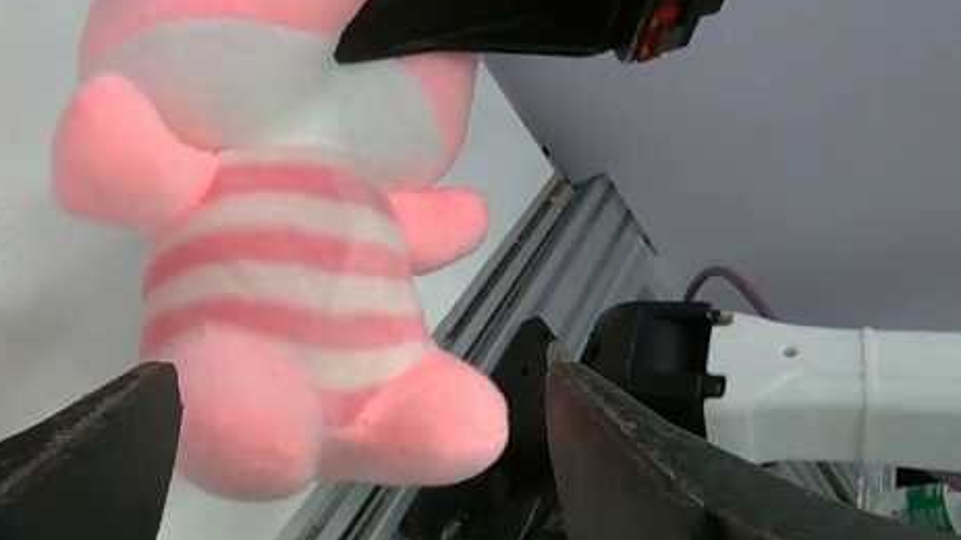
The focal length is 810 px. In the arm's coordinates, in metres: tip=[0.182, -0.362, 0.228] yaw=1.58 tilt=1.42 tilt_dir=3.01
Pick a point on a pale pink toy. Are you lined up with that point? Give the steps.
Pale pink toy: at (275, 167)
Spot straight below the gripper: (248, 426)
Error right in the image ~ 0.001 m
Error up in the image ~ 0.068 m
Image right, in the arm's axes = (cos(yaw), sin(yaw)) = (cos(1.58), sin(1.58)) = (-0.009, 1.000)
Image up, in the arm's axes = (-sin(yaw), cos(yaw)) = (-1.000, -0.009)
Move = error right * image right + error up * image up = 0.001 * (-0.009, 1.000) + 0.068 * (-1.000, -0.009) = (-0.068, 0.000) m
New position = tip + move = (0.182, -0.362) + (-0.068, 0.000) = (0.114, -0.362) m
Distance to move = sqrt((-0.068)**2 + 0.000**2) = 0.068 m
Lined up (within 0.02 m)? 0.068 >= 0.02, so no
